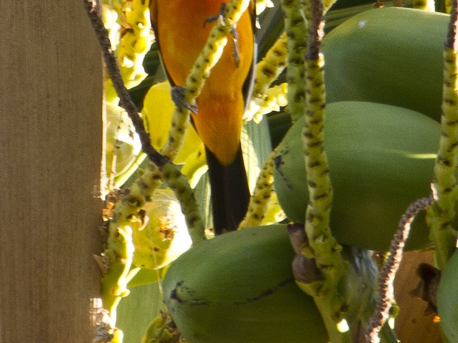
How far back from the lens is pixel (119, 161)? (Unit: mm) Answer in JSON. -> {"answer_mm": 860}
What's farther from the viewpoint: the green palm fruit at (247, 297) or pixel (25, 246)? Answer in JSON. -> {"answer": "pixel (25, 246)"}
Identify whichever of pixel (159, 251) and the thin branch at (96, 21) lies farther from the camera. Answer in JSON. -> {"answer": "pixel (159, 251)"}
Tell me the distance from the camera to pixel (16, 330). (Unit: mm) Answer in JSON. -> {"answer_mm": 769}
How far is the green palm fruit at (247, 297) from the thin branch at (96, 21)? (Unit: mm) Answer in JSON. -> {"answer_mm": 150}
How distant is pixel (119, 161) from pixel (159, 251)? (Unit: mm) Answer in JSON. -> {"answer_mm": 71}
